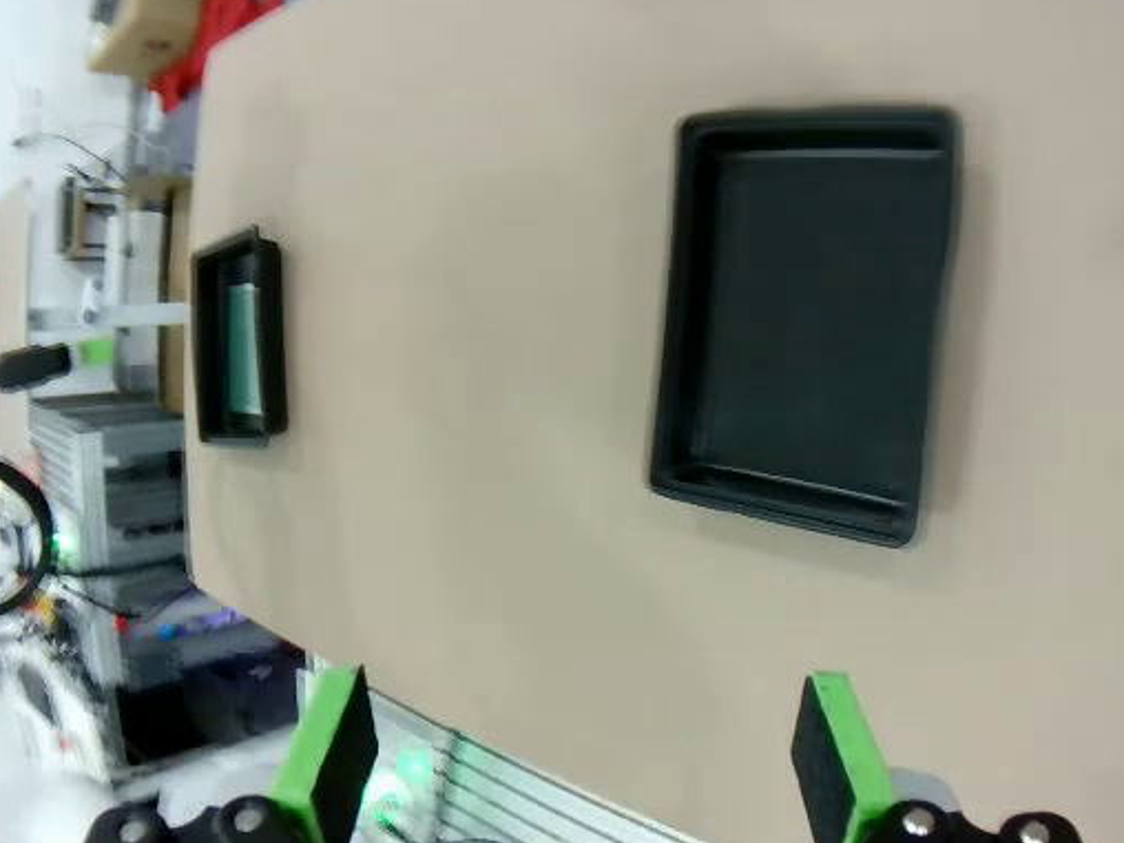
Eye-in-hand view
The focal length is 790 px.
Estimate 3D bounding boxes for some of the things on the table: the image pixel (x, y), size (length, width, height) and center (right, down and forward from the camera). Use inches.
- black plastic tray: [810, 257]; [7.5, 5.2, 1.2]; [4.5, -2.0, 13.9] in

